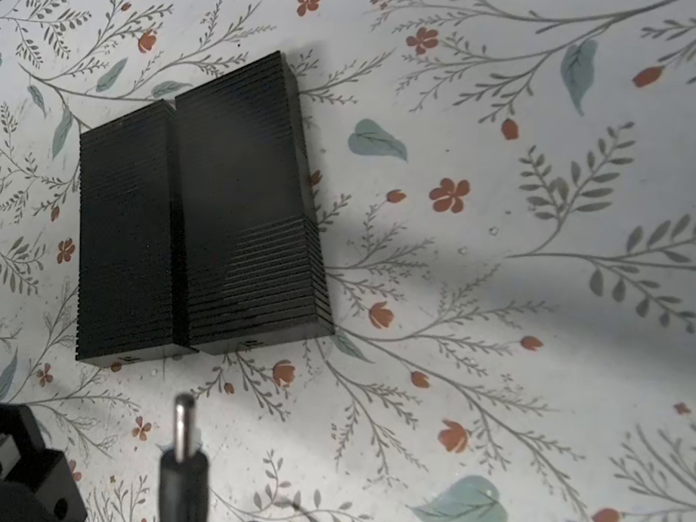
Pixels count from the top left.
Camera-to-spot at pixel column 153, row 189 range in inches? Round it. Say it as you would aloud.
eleven inches
Depth estimate for the spot at pixel column 310, row 268, please. Give it in inches. Round it. Say it as you would aloud.
nine inches
how far the spot at pixel column 51, row 480 from the spot at pixel column 573, row 117
Give it in inches. Round it. Say it as you would aloud.
ten inches
how far away is the spot at pixel column 573, row 117 from the camera in this shot
Give it in inches. Round it. Say it as you would aloud.
ten inches
